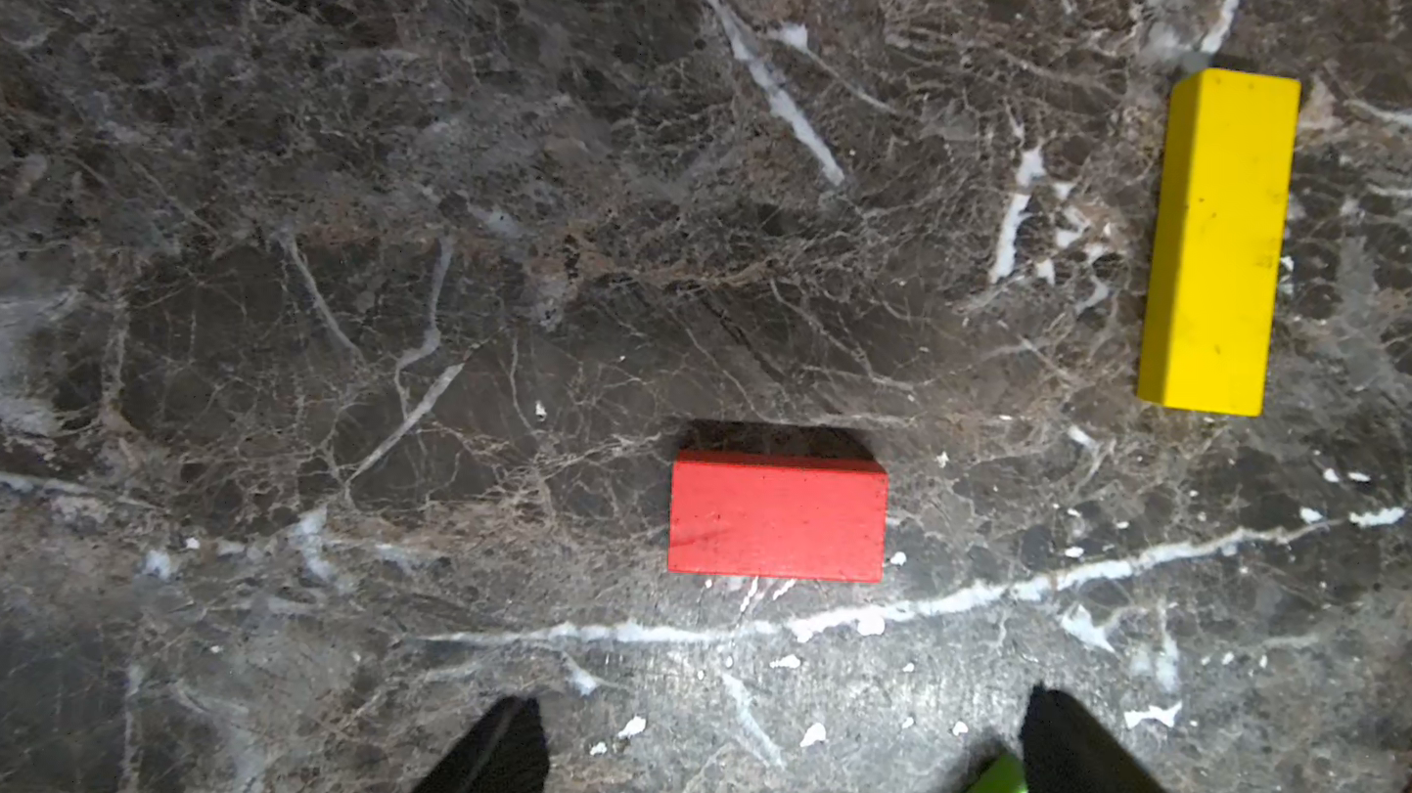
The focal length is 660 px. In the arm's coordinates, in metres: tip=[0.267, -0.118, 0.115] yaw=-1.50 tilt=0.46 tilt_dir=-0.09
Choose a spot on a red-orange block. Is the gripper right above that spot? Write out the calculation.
Red-orange block: at (777, 515)
Where the gripper would land: (750, 542)
Gap right in the image ≈ 0.008 m
Gap up in the image ≈ 0.007 m
Image right, in the arm's axes = (cos(yaw), sin(yaw)) = (cos(-1.50), sin(-1.50)) = (0.071, -0.997)
Image up, in the arm's axes = (-sin(yaw), cos(yaw)) = (0.997, 0.071)
Move = gap right × image right + gap up × image up = 0.008 × (0.071, -0.997) + 0.007 × (0.997, 0.071) = (0.008, -0.007) m
Goal = tip + move = (0.267, -0.118) + (0.008, -0.007) = (0.275, -0.125) m
Length of the move = √(0.008² + (-0.007)²) = 0.011 m
Lined up (within 0.02 m)? 0.011 < 0.02, so yes
